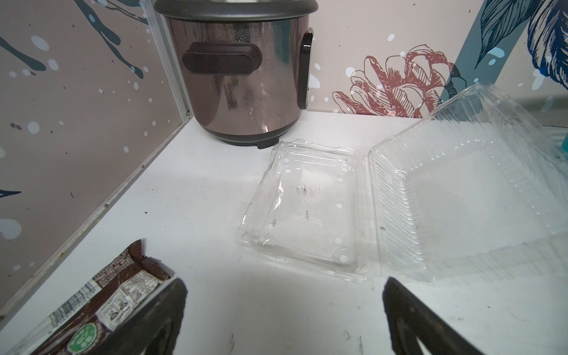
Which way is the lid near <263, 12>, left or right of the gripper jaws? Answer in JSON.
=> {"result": "left"}
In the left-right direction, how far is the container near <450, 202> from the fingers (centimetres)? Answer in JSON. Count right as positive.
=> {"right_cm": 21.0}
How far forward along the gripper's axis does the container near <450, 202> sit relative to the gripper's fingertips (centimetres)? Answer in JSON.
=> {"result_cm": 14.4}
